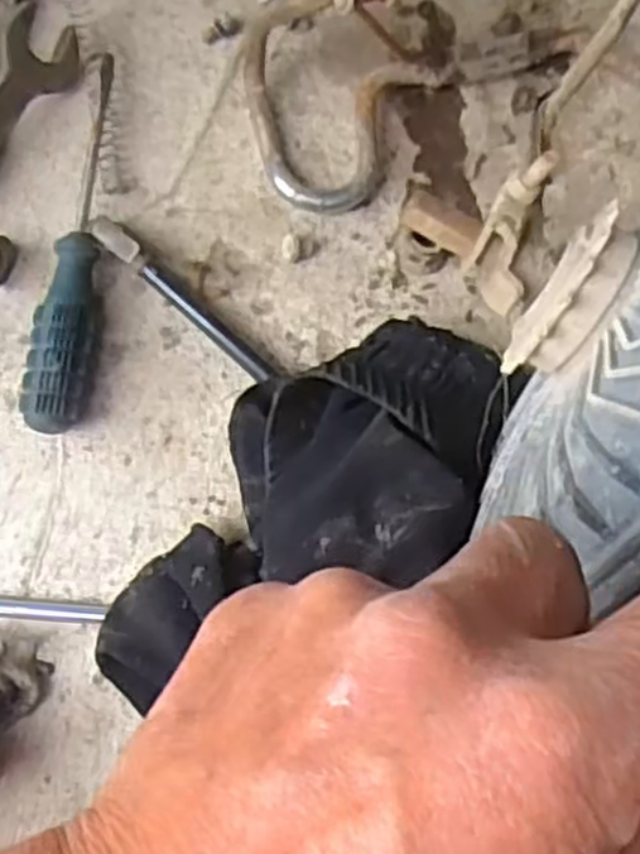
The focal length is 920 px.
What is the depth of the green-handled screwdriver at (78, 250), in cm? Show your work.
Opposite edges: (111, 53), (42, 433)
True size parallel to the image plane ≈ 18.9 cm
Apparent size = √((111 − 42)² + (433 − 53)²) = 386 px
Depth = focal length × true size ÷ apparent size = 920 × 18.9 ÷ 386 = 45.0 cm
